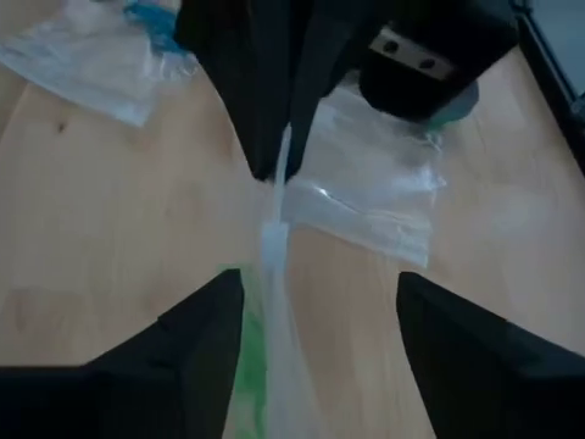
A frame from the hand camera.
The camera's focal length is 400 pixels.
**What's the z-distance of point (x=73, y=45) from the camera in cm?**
approx. 34.5 cm

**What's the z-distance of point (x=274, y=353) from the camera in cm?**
approx. 24.9 cm

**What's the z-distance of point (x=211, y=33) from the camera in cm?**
approx. 14.7 cm

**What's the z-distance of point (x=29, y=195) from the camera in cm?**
approx. 26.8 cm

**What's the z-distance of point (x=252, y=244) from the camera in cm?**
approx. 28.3 cm

